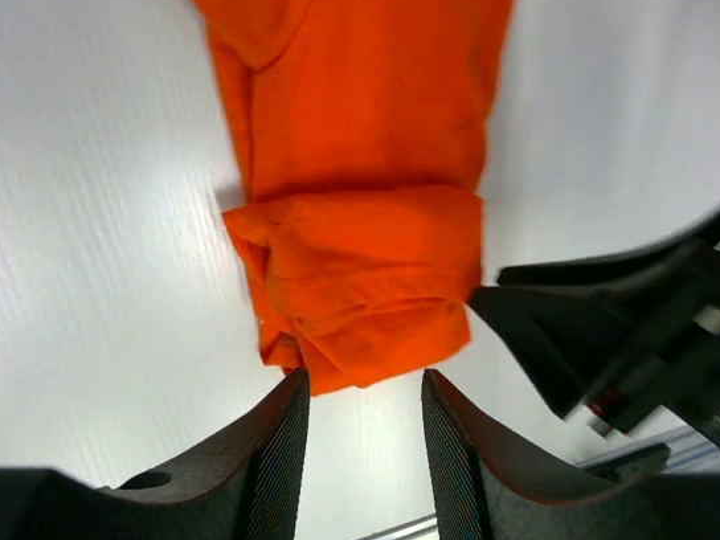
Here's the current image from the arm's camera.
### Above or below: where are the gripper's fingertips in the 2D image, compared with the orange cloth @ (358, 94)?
below

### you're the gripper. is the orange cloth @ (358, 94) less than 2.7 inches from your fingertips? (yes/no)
no

